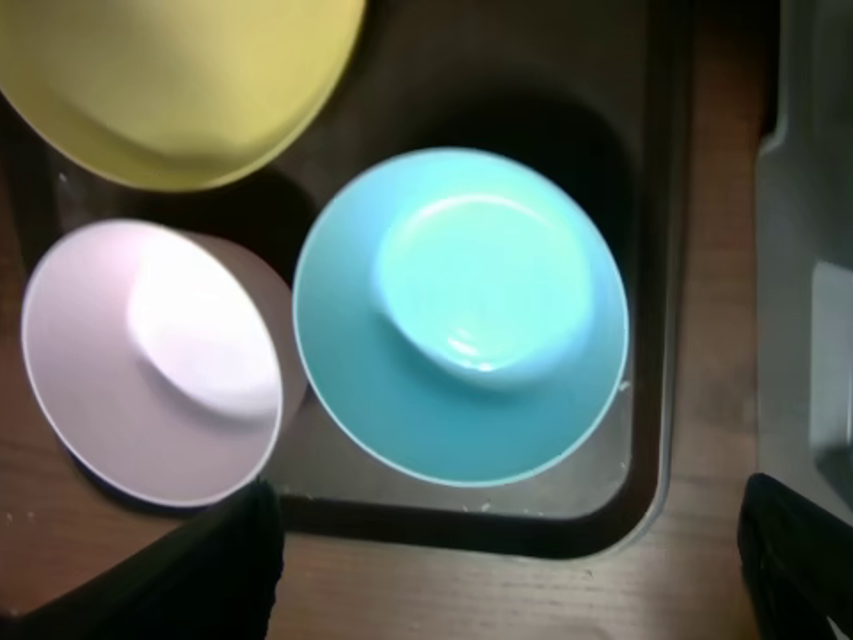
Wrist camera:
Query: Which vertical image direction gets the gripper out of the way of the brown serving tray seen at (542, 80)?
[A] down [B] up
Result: [A] down
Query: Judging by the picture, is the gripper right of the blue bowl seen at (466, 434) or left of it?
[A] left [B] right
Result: [B] right
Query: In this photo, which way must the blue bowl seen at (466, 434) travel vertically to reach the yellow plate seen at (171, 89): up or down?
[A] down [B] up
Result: [B] up
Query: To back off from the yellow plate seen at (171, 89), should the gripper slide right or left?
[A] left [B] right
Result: [B] right
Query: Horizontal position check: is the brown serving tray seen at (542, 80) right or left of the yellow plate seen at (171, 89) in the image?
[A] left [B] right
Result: [B] right
